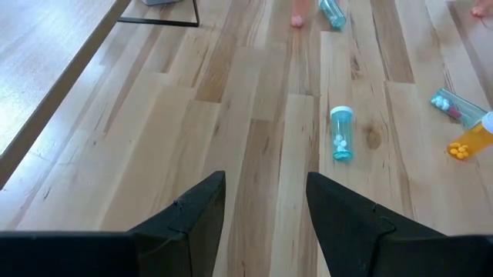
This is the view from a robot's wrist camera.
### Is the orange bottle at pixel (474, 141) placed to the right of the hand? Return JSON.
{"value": true}

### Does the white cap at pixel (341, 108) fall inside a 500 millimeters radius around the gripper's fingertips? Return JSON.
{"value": true}

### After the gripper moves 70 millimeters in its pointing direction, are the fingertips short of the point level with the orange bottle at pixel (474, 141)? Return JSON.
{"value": true}

